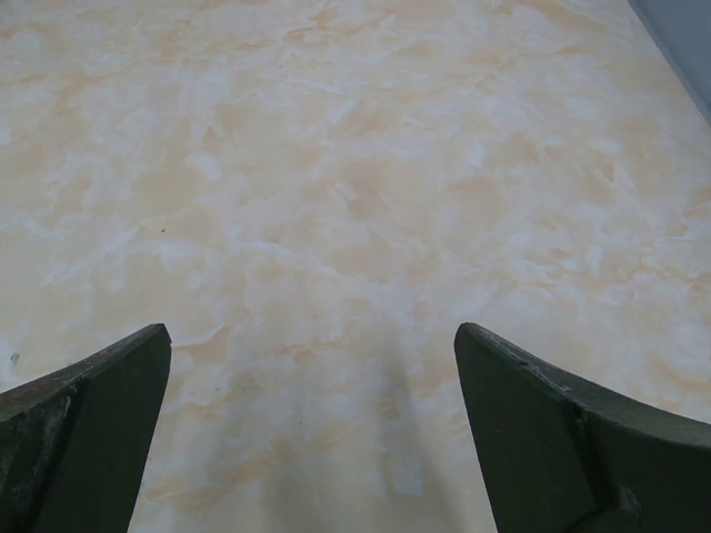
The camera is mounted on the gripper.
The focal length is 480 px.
From the lens, the surface at (311, 213) is about 251 mm away.
With the surface at (567, 378) set to zero depth, the surface at (488, 81) sits at 205 mm.
The camera is separated from the surface at (16, 119) by 278 mm.
The estimated distance from the surface at (311, 213) to the surface at (16, 119) is 196 mm.
